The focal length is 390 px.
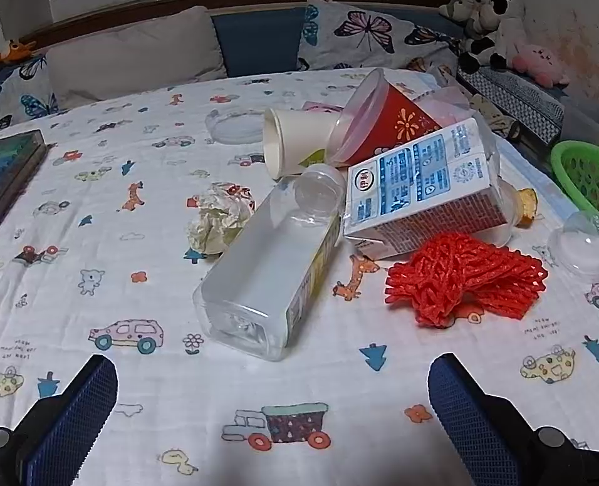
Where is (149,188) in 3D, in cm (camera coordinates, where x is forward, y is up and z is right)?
(37.1, 5.7, -15.3)

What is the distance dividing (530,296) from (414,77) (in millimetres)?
522

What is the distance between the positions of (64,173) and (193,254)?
0.870ft

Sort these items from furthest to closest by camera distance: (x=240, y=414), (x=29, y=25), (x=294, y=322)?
(x=29, y=25) → (x=294, y=322) → (x=240, y=414)

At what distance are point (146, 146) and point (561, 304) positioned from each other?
47.2cm

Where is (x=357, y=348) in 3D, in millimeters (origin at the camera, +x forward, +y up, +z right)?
(227, -64, 36)

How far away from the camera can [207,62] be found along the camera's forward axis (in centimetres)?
116.1

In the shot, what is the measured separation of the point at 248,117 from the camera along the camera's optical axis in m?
0.494

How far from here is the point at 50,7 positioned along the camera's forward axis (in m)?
1.478

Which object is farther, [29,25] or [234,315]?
[29,25]

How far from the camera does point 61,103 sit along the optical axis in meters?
1.067

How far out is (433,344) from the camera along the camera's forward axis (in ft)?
0.741

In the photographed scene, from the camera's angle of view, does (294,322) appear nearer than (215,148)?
Yes

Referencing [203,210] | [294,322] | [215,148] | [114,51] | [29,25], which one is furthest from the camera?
[29,25]

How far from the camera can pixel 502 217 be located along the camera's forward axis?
0.220 m

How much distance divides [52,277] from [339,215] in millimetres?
240

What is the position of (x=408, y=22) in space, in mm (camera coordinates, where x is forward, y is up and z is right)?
(1214, 805, 413)

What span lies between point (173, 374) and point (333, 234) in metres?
0.143

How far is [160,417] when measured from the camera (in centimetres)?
19.0

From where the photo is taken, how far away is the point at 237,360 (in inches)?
8.69

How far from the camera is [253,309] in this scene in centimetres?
20.4

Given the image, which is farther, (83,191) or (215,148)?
(215,148)

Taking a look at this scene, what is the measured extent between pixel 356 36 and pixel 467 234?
1.173 metres
